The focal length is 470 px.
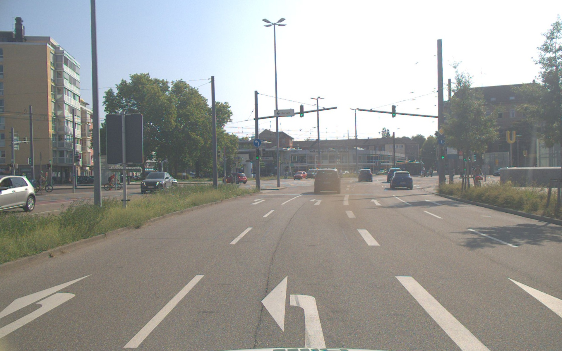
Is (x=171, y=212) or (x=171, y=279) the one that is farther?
(x=171, y=212)

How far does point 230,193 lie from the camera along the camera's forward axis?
24.5m

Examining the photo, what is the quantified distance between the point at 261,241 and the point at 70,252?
3890 mm

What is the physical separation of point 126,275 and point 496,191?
60.6 ft

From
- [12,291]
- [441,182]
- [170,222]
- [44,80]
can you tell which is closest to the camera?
[12,291]

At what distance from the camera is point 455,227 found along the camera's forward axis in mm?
13196

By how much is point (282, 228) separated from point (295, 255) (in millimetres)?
4135

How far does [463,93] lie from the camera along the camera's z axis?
27156 mm

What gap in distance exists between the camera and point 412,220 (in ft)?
49.9

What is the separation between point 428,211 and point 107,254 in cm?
1313

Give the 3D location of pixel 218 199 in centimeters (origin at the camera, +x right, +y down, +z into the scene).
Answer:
(-314, 118, 2215)

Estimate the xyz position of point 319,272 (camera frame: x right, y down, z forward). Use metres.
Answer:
(0.52, 1.48, 7.35)

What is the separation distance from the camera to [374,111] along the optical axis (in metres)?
35.6

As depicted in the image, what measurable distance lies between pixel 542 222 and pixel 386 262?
875 centimetres

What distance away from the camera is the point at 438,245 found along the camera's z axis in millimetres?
10171

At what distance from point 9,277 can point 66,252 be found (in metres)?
1.82

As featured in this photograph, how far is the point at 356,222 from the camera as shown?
1457 cm

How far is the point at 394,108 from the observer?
3523cm

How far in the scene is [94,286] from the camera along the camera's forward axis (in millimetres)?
6410

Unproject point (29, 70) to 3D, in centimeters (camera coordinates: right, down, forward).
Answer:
(-4314, -1641, 7959)

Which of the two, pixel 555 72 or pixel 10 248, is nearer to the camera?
pixel 10 248

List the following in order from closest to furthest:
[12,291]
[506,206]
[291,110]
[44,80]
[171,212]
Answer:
[12,291] → [171,212] → [506,206] → [291,110] → [44,80]

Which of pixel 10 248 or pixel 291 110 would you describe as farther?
pixel 291 110
